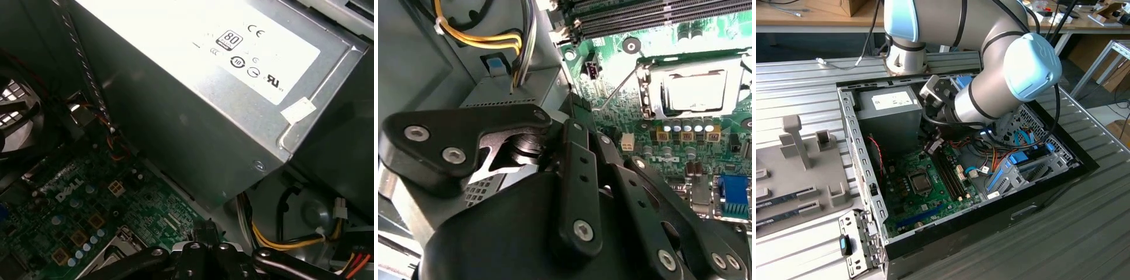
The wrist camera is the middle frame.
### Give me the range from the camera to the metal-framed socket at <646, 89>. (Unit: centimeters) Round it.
18

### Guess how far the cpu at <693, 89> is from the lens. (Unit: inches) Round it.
6

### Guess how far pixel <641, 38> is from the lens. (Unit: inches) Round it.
6

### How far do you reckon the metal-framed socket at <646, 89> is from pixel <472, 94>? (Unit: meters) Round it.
0.15

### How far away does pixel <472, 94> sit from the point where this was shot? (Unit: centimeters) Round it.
22

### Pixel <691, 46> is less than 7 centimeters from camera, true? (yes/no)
no

